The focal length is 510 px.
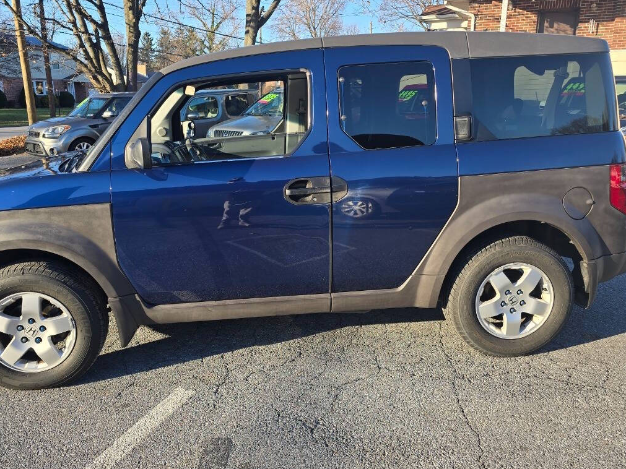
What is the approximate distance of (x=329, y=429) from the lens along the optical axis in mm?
2690

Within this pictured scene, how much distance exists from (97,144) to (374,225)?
1.72m

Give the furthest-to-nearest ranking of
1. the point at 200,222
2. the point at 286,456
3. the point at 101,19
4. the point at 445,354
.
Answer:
1. the point at 101,19
2. the point at 445,354
3. the point at 200,222
4. the point at 286,456

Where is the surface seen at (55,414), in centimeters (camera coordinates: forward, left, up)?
(280, 143, -100)

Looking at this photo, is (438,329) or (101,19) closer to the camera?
(438,329)

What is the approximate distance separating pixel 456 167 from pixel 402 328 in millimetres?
1312

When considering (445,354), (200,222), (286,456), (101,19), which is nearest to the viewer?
(286,456)

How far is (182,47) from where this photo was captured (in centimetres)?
5351

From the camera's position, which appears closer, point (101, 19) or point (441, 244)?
point (441, 244)

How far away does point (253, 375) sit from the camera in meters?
3.19

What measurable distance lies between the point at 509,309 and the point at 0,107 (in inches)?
2028

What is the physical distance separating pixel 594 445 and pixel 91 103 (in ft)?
42.8

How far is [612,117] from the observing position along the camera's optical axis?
336 centimetres

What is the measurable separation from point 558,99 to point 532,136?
32 cm

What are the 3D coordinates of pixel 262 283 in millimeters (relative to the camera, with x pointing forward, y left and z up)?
(3125, 308, -295)

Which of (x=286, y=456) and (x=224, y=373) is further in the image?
(x=224, y=373)

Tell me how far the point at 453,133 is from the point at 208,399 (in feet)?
7.01

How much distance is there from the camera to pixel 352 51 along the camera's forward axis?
3075mm

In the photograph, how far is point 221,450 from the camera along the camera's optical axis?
2.53m

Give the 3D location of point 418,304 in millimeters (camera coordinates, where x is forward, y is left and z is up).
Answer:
(3336, -674, -444)

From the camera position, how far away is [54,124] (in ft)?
38.7

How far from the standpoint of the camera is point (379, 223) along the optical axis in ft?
10.2

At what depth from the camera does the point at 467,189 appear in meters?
3.14
